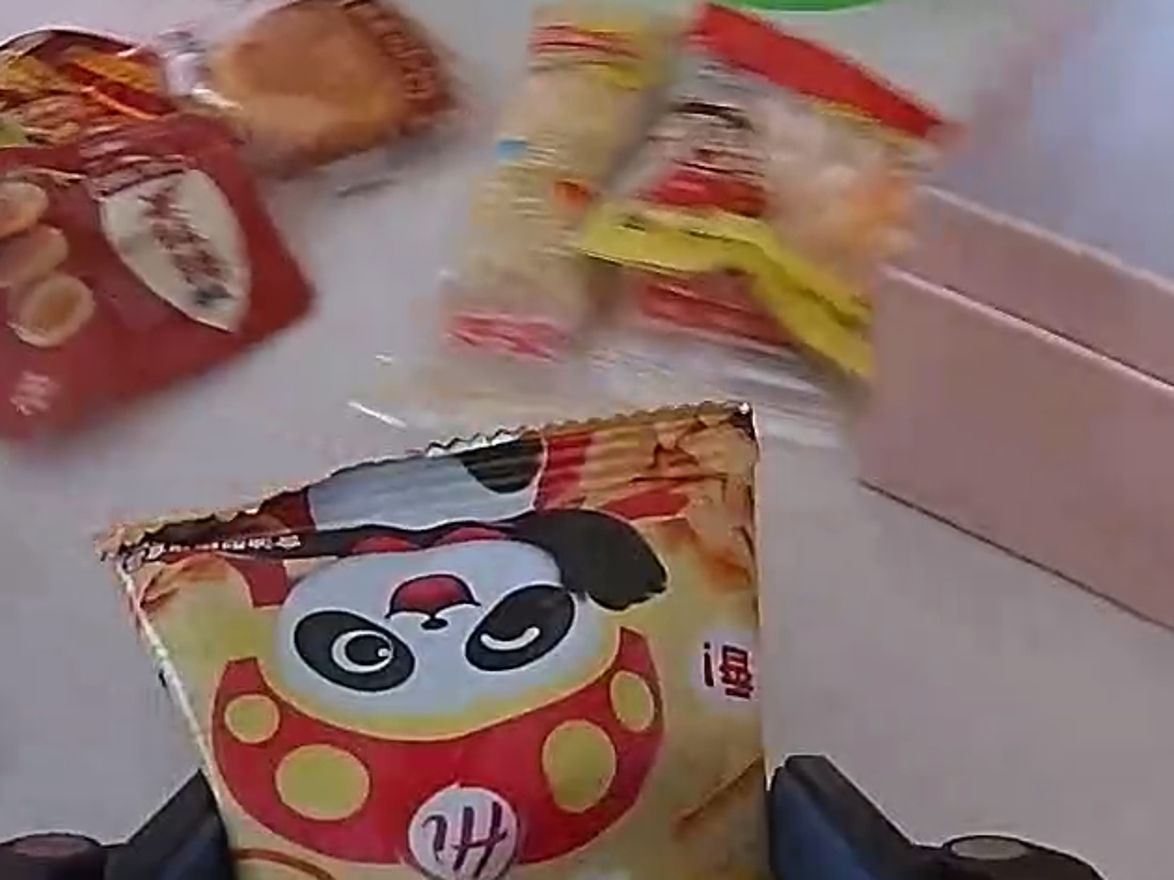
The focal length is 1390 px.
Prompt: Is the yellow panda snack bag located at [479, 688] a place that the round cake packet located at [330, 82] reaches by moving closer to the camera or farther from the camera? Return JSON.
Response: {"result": "closer"}

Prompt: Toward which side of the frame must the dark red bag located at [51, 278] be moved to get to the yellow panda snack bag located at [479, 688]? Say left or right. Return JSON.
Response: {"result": "right"}

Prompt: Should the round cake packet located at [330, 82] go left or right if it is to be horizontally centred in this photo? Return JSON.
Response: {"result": "right"}

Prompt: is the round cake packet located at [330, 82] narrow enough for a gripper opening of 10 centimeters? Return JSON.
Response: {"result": true}

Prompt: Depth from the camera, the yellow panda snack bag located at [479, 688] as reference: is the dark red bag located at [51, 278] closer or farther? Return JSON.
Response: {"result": "farther"}

